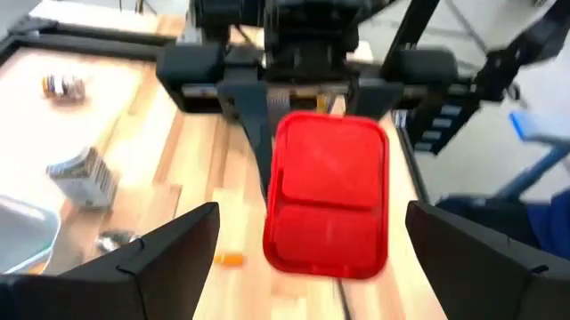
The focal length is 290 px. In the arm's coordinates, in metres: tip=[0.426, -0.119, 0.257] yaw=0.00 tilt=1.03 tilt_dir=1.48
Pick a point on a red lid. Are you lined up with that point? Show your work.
Red lid: at (325, 236)
Spot straight below the gripper: (314, 212)
Error right in the picture ~ 0.004 m
Error up in the picture ~ -0.008 m
Picture right, in the arm's axes = (cos(yaw), sin(yaw)) = (cos(0.00), sin(0.00)) = (1.000, 0.000)
Picture up, in the arm's axes = (-sin(yaw), cos(yaw)) = (0.000, 1.000)
Move = error right * picture right + error up * picture up = 0.004 * (1.000, 0.000) + (-0.008) * (0.000, 1.000) = (0.004, -0.008) m
Target = tip + move = (0.426, -0.119) + (0.004, -0.008) = (0.430, -0.127) m
Distance to move = sqrt(0.004**2 + (-0.008)**2) = 0.009 m
Lined up (within 0.02 m)? 0.009 < 0.02, so yes
